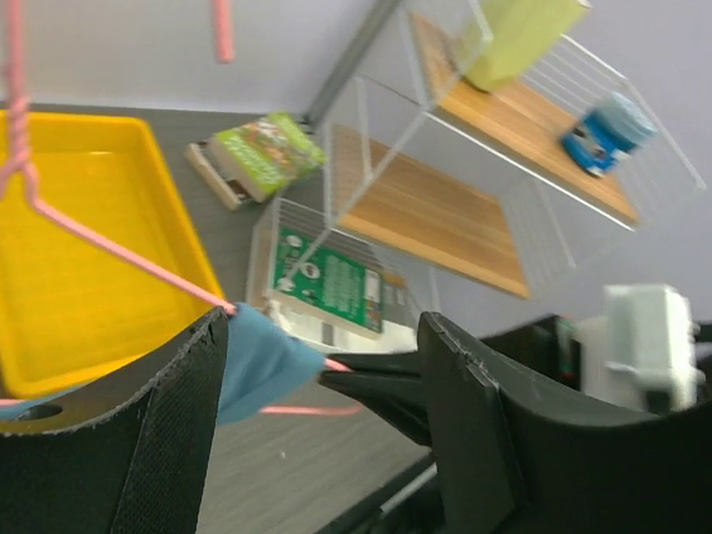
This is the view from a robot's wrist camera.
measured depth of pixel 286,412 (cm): 64.9
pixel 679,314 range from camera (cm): 18.4
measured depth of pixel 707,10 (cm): 62.2
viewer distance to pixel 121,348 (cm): 57.9
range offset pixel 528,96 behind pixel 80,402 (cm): 51.5
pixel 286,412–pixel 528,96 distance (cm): 49.8
